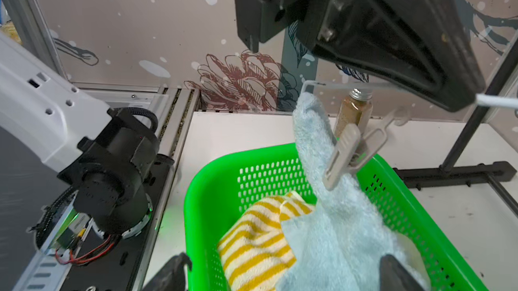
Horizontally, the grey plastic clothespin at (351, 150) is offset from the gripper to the right.
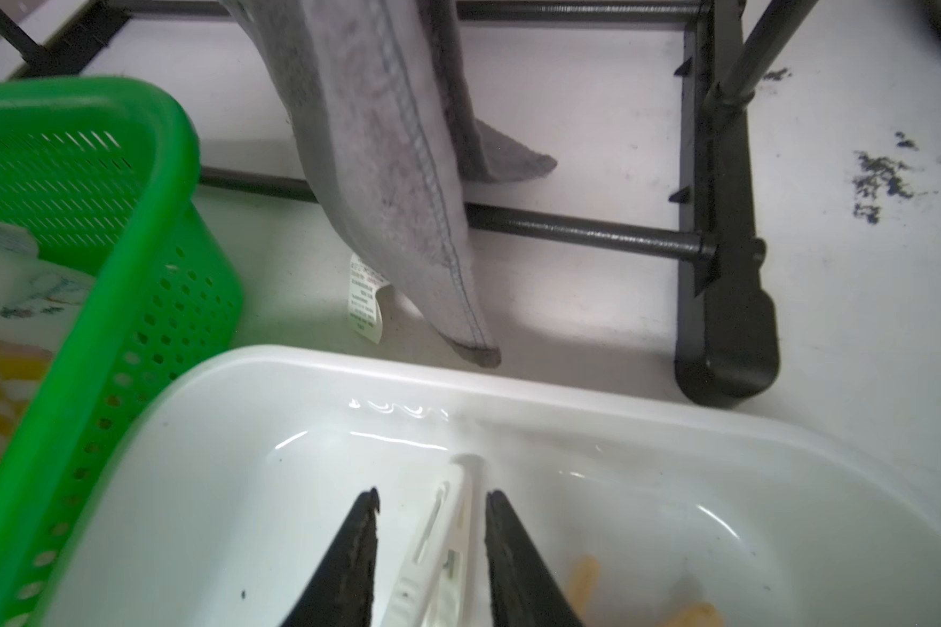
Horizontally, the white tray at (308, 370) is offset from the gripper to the left.
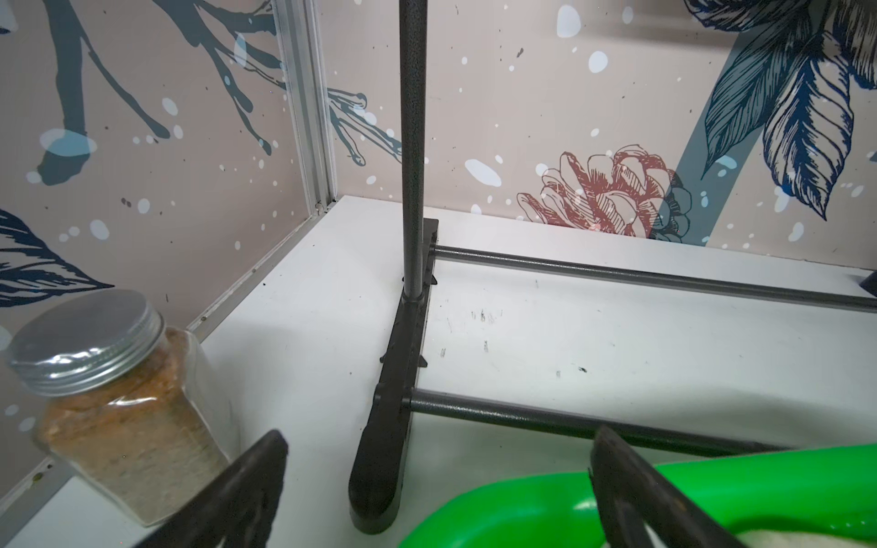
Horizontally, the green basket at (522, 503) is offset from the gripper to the right.
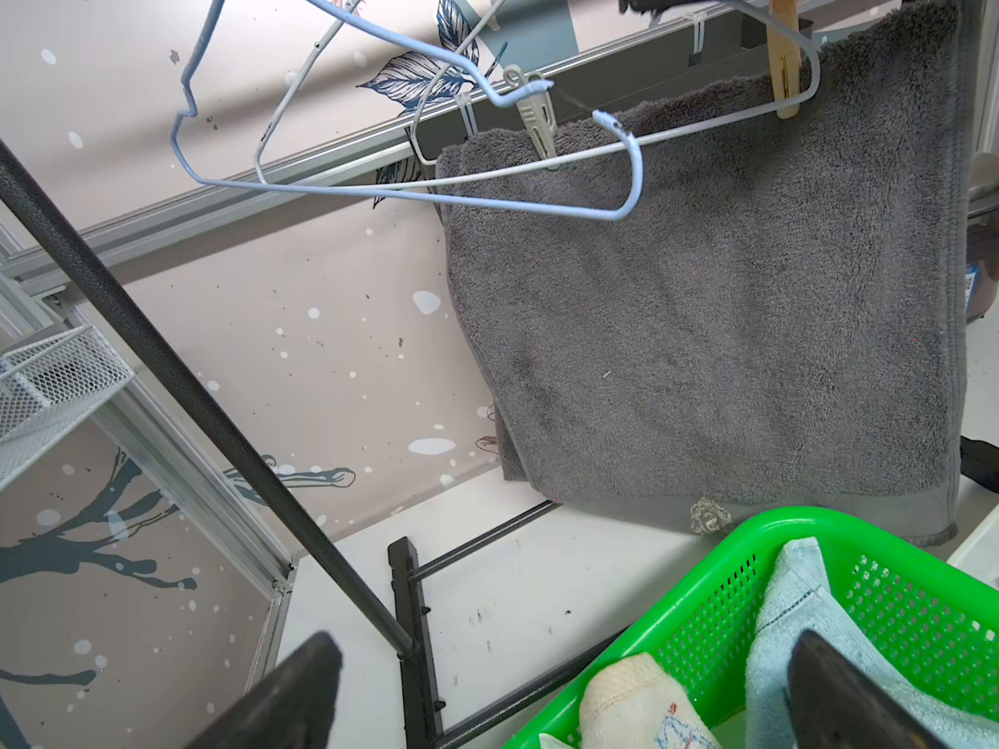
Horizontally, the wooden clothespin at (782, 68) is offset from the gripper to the right.
